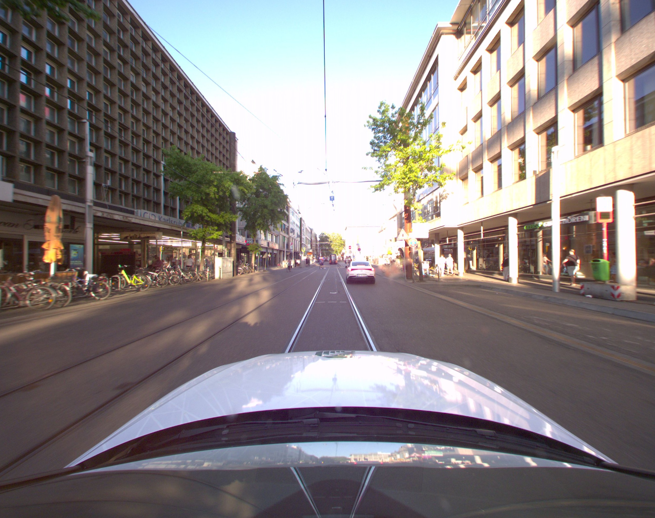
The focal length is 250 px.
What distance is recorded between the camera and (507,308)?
7583 millimetres

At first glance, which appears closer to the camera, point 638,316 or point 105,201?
point 638,316

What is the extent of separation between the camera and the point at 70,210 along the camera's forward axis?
388 inches

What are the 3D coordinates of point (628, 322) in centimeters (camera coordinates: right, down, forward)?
(699, 151, 578)

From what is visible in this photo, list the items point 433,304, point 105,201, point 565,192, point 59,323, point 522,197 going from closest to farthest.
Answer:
point 59,323 → point 433,304 → point 565,192 → point 522,197 → point 105,201

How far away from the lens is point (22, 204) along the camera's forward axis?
337 inches

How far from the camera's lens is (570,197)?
1006 centimetres

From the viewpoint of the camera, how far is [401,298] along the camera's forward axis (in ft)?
31.9

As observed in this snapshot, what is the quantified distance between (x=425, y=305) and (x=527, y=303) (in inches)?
140

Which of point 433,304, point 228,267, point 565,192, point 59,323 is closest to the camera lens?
point 59,323

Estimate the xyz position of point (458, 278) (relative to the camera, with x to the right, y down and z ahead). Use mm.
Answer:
(8843, 1450, 17160)

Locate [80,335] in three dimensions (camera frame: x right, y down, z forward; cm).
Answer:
(-524, 159, 511)

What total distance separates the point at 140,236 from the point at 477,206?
71.2 feet

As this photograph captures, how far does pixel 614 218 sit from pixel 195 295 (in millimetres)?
16307

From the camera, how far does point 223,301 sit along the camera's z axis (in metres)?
9.31

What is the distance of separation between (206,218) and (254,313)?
38.9ft

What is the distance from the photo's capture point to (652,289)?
33.0 ft

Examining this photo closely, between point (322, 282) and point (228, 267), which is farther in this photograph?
point (228, 267)

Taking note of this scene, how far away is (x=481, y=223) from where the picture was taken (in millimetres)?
17448

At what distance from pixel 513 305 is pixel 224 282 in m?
15.7

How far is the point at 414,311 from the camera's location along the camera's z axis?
722 centimetres

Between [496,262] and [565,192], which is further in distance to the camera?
[496,262]

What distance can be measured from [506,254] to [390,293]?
8.74 meters
